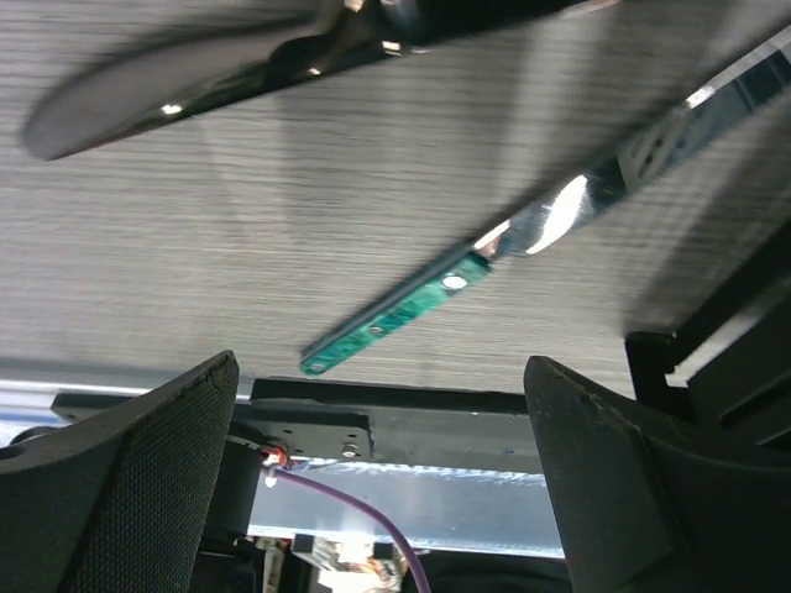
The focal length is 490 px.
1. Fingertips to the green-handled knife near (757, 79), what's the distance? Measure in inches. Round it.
4 in
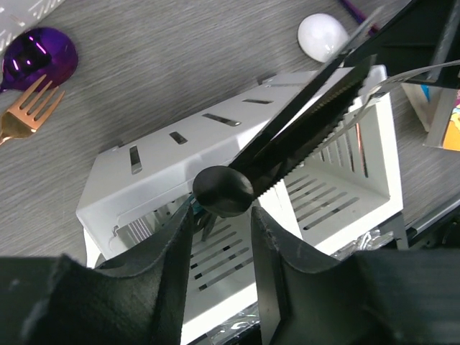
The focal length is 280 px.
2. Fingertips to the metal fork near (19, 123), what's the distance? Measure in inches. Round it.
7 in
